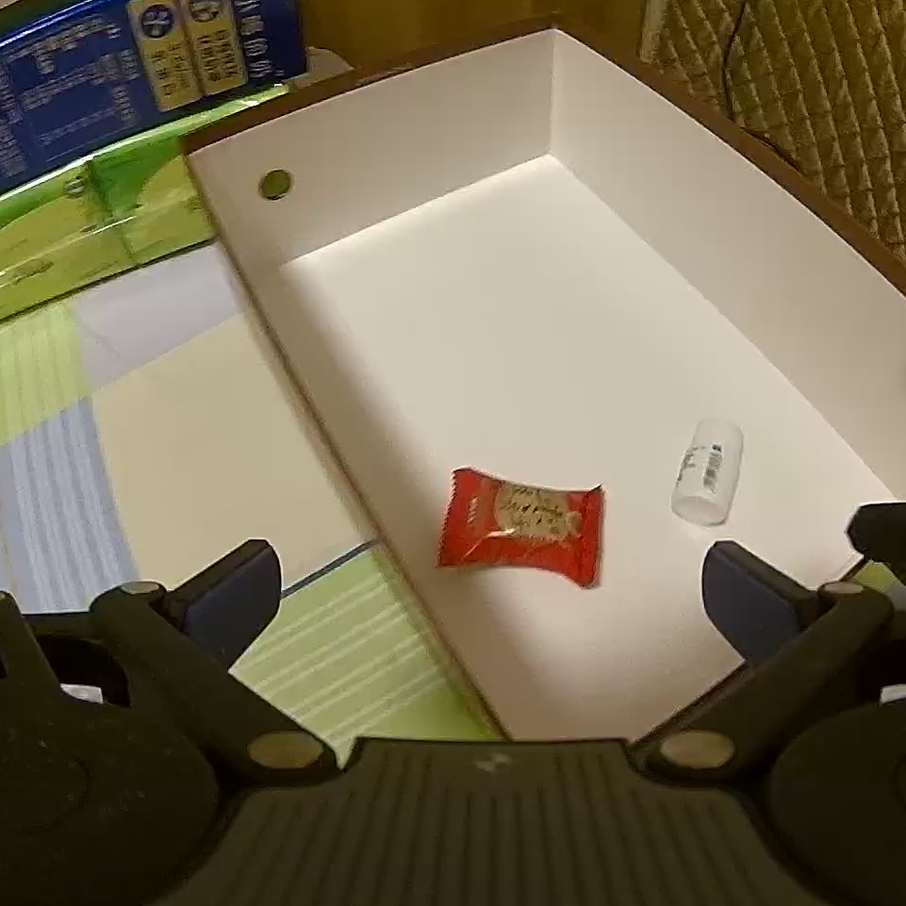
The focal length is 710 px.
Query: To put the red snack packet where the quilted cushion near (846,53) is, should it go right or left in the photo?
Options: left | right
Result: right
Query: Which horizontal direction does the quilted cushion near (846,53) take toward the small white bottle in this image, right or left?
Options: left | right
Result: left
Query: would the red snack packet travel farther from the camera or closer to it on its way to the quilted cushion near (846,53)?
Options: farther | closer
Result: farther
